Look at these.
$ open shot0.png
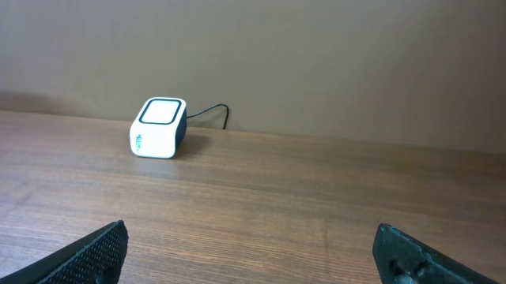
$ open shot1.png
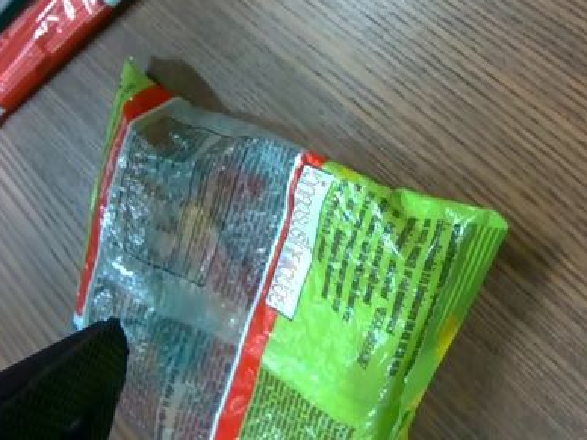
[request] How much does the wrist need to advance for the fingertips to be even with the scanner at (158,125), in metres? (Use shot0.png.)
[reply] 0.383 m along the approach axis.
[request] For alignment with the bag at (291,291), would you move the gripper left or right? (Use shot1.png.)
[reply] I'm going with left.
